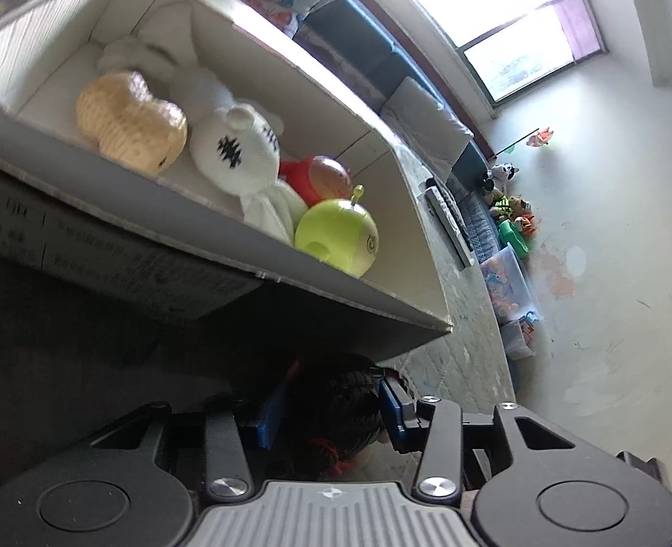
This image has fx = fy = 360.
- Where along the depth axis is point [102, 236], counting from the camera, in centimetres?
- Point [102, 236] sits about 8.5 cm away.
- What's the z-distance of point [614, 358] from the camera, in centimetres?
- 147.6 cm from the camera.
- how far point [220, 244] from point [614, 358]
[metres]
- It's about 2.129 m.
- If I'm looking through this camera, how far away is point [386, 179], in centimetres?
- Close to 30.5 cm.
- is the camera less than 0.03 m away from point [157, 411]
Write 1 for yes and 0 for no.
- 0
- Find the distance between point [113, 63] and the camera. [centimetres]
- 16.6 cm.
